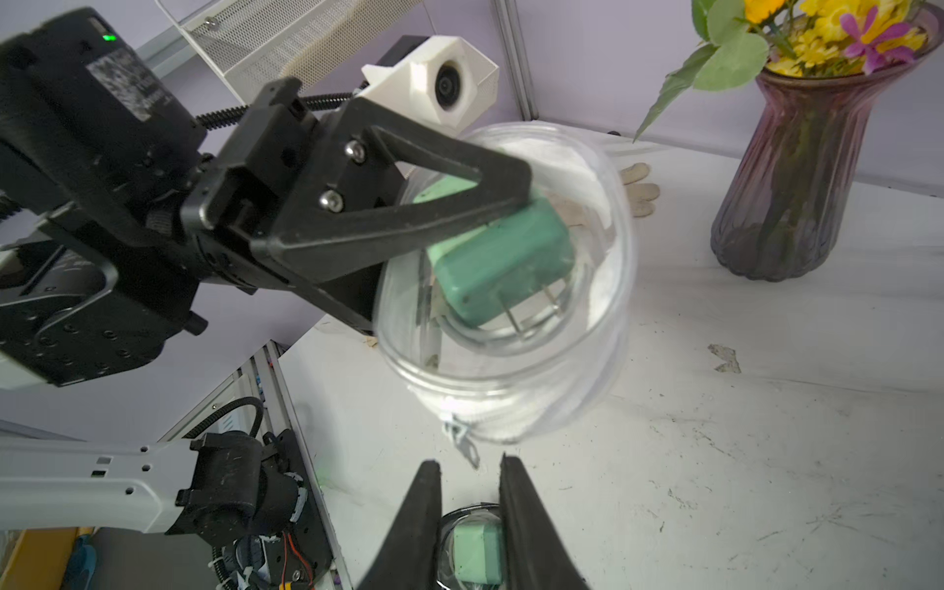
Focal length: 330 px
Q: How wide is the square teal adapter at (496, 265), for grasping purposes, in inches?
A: roughly 1 inch
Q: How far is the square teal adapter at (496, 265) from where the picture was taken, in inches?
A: roughly 4 inches
